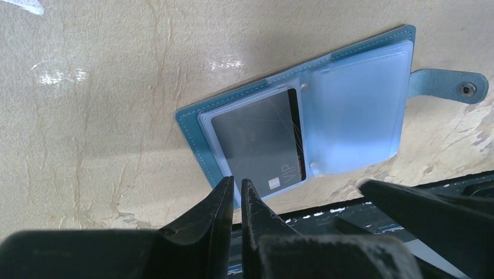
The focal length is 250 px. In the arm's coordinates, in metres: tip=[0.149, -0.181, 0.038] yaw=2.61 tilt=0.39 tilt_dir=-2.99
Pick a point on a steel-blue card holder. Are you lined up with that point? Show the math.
Steel-blue card holder: pixel (460, 86)
Going straight down, the gripper lands at: (228, 159)
Gap right in the picture ~ 0.157 m
Gap up in the picture ~ 0.041 m
Picture right, in the arm's axes = (cos(yaw), sin(yaw)) = (cos(2.61), sin(2.61)) = (-0.862, 0.507)
Picture up, in the arm's axes = (-sin(yaw), cos(yaw)) = (-0.507, -0.862)
Move = gap right * picture right + gap up * picture up = 0.157 * (-0.862, 0.507) + 0.041 * (-0.507, -0.862) = (-0.156, 0.044) m
Target = tip + move = (0.149, -0.181) + (-0.156, 0.044) = (-0.007, -0.137) m
Length of the move = sqrt((-0.156)**2 + 0.044**2) = 0.162 m
Lined up (within 0.02 m)? 0.162 >= 0.02, so no
